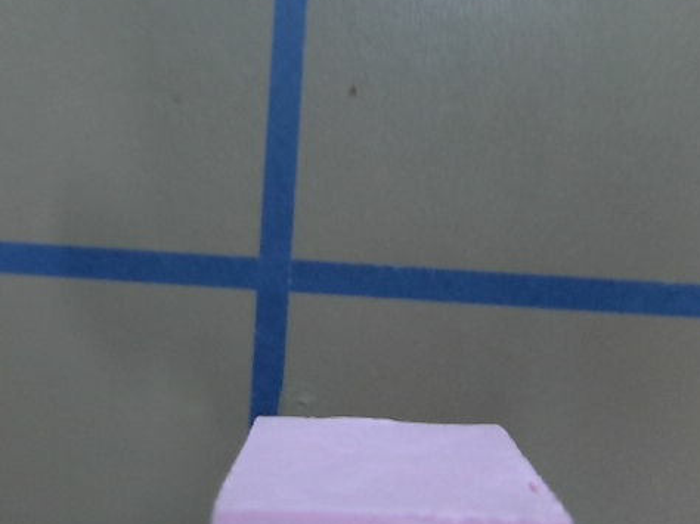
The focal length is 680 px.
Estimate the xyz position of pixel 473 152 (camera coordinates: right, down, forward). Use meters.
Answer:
(0.037, -0.033, 0.208)

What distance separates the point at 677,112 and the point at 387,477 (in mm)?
151

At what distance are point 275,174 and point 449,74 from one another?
6.1 centimetres

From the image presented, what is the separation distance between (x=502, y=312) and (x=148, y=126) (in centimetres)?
12.3

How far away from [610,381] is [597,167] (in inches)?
2.54

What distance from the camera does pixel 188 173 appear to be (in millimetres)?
209

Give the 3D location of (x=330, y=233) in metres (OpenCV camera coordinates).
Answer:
(-0.006, -0.009, 0.209)

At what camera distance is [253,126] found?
20.8 centimetres

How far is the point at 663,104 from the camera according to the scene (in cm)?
20.7

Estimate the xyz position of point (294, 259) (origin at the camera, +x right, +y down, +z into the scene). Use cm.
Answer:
(-1.7, -0.1, 21.0)

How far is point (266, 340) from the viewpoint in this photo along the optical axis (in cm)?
21.1

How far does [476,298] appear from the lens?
210 mm

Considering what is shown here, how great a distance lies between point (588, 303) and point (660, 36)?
83 millimetres

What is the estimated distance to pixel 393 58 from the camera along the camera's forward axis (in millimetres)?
207

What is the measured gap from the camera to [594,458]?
212mm

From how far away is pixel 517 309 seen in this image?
0.21 metres

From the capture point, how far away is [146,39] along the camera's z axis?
8.14 inches

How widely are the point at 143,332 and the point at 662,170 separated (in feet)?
0.54
